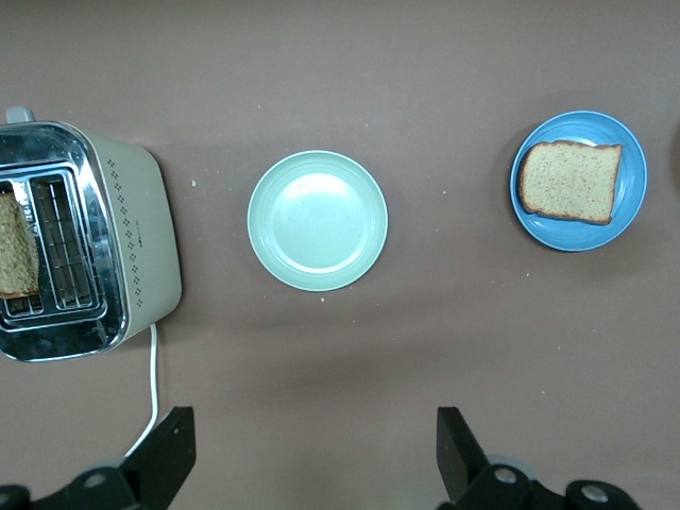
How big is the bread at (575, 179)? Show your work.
Actual span ≈ 13.9 cm
Edge pixels: (520, 171), (614, 185)
Span in pixels = √((614 − 520)² + (185 − 171)²) = 95 px
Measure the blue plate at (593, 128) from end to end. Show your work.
Actual span ≈ 20.1 cm
Edge pixels: (578, 111), (578, 250)
Span in pixels = 250 − 111 = 139 px
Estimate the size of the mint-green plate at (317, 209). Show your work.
Actual span ≈ 20.0 cm
Edge pixels: (317, 151), (317, 290)
Span in pixels = 290 − 151 = 139 px
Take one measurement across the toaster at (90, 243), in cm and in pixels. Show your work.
Actual span ≈ 23.7 cm
Edge pixels: (90, 133), (90, 354)
Span in pixels = 354 − 133 = 221 px
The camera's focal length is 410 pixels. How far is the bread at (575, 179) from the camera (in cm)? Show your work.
Depth = focal length × actual span / span in pixels = 410 × 13.9 / 95 = 60.0 cm
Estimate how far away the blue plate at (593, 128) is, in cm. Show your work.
Depth = focal length × actual span / span in pixels = 410 × 20.1 / 139 = 59.3 cm
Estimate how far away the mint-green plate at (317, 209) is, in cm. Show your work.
Depth = focal length × actual span / span in pixels = 410 × 20.0 / 139 = 59.0 cm
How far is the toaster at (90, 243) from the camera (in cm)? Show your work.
Depth = focal length × actual span / span in pixels = 410 × 23.7 / 221 = 44.0 cm
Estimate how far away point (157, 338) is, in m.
0.628
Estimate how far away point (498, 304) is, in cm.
63.3
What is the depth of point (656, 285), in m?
0.635
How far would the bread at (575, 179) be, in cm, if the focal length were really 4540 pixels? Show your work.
Depth = focal length × actual span / span in pixels = 4540 × 13.9 / 95 = 664.3 cm
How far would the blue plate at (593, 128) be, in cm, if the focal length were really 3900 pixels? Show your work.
Depth = focal length × actual span / span in pixels = 3900 × 20.1 / 139 = 564.0 cm
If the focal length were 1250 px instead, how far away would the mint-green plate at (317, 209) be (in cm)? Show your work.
Depth = focal length × actual span / span in pixels = 1250 × 20.0 / 139 = 179.9 cm
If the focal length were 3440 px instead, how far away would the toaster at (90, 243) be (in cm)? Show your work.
Depth = focal length × actual span / span in pixels = 3440 × 23.7 / 221 = 368.9 cm
